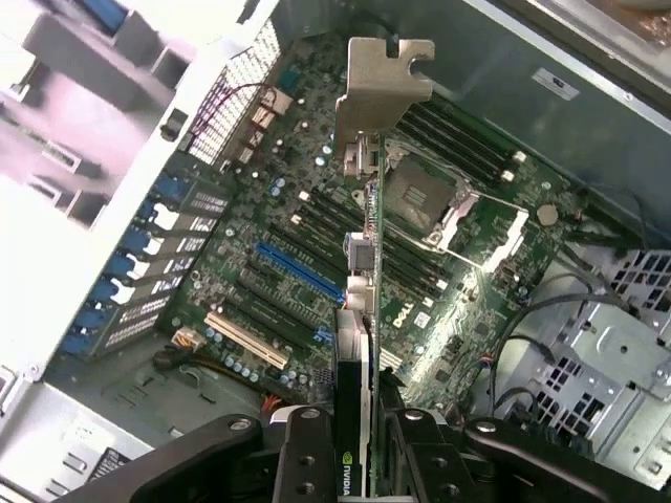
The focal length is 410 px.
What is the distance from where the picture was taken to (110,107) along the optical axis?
15.71 inches

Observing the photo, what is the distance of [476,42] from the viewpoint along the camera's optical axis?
0.275 metres

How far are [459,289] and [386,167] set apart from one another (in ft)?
0.439

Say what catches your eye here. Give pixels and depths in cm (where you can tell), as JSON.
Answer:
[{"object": "CPU socket", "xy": [425, 199], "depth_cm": 38.5}, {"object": "gpu", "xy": [360, 267]}, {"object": "silver end bracket", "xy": [382, 77], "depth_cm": 11.0}]

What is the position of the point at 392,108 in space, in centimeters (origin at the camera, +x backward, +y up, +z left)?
(-12.0, 4.3, -1.7)

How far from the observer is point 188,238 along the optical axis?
33.9 centimetres

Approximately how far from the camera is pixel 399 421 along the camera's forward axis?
0.338ft

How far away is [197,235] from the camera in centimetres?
35.6

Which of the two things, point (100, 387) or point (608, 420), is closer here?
point (100, 387)

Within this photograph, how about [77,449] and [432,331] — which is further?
[432,331]

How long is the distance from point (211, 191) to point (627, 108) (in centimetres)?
28.2

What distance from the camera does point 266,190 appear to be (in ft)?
1.273

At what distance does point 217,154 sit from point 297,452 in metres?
0.302

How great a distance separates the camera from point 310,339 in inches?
15.44

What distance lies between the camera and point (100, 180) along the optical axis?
15.81 inches

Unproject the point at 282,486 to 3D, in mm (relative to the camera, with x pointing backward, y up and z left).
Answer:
(-75, -42, 10)

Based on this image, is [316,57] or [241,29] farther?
[316,57]

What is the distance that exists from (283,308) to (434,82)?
0.825ft
